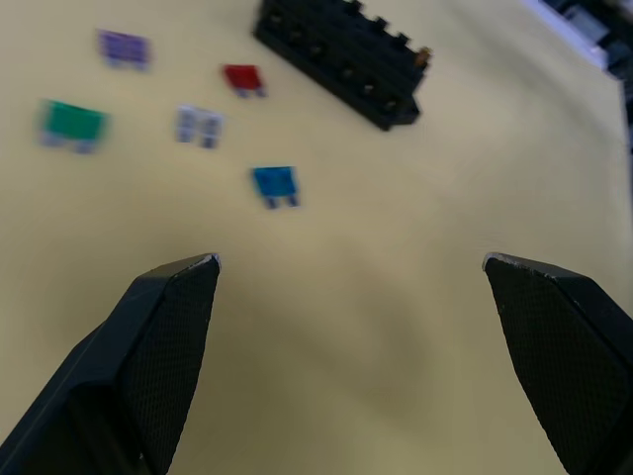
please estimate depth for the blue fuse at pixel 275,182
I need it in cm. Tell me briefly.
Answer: The blue fuse at pixel 275,182 lies at roughly 16.8 centimetres from the camera.
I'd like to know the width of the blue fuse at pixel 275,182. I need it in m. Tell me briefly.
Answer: The blue fuse at pixel 275,182 is roughly 0.018 metres across.
